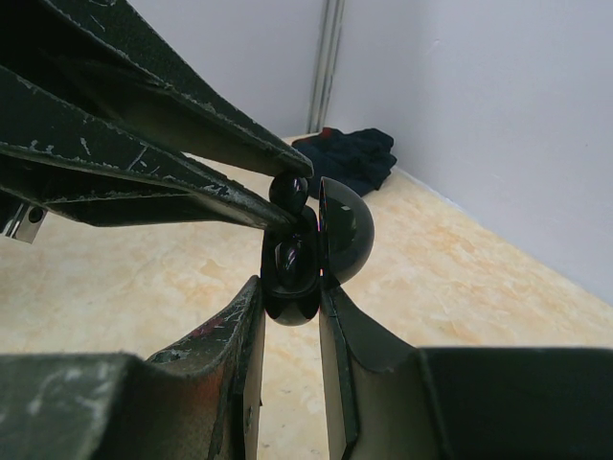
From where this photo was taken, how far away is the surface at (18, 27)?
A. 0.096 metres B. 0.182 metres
A
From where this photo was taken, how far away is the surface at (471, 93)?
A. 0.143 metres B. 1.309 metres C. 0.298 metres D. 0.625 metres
D
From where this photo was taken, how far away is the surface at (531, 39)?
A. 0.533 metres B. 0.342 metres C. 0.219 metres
A
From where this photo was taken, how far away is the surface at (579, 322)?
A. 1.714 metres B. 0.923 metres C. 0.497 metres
C
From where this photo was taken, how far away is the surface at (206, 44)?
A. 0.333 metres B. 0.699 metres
B
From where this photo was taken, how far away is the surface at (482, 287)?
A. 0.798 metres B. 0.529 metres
B
